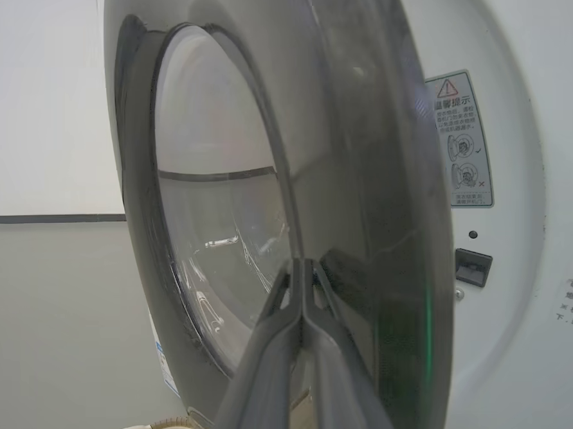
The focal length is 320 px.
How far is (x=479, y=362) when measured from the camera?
196mm

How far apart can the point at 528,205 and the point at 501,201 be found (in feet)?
0.048

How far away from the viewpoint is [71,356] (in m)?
0.696

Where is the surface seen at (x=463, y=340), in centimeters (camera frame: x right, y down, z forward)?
(11.8, 8.4, 20.5)

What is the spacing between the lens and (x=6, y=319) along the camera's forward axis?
0.797 metres

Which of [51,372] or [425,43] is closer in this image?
[425,43]

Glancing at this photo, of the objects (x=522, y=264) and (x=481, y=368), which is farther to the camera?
(x=481, y=368)

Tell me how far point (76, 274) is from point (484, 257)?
1.167 meters

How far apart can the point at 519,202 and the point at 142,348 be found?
2.585ft

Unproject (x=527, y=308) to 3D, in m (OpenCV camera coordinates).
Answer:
(0.130, 0.051, 0.164)

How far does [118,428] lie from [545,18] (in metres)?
0.739

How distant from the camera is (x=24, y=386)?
2.007ft

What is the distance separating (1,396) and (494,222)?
33.97 inches

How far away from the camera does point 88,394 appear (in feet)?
1.973

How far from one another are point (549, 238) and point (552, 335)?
0.170 ft

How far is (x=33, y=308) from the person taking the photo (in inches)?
33.62

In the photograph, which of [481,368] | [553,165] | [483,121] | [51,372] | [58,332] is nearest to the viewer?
[553,165]

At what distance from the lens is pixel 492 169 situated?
0.171m

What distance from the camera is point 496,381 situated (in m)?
0.181

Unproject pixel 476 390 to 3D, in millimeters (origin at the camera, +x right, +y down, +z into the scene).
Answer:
(121, 112, 193)

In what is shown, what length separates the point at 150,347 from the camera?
2.383 feet

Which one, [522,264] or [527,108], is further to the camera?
[522,264]

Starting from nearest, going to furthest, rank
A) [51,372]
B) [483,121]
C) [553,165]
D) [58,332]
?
1. [553,165]
2. [483,121]
3. [51,372]
4. [58,332]
